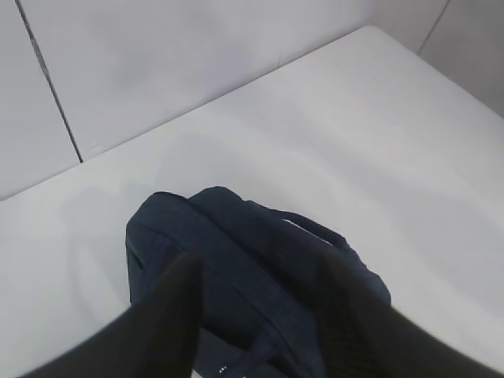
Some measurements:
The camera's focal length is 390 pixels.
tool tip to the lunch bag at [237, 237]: 19.8 centimetres
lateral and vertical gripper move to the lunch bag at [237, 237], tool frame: left: 1.5 centimetres, down: 8.8 centimetres
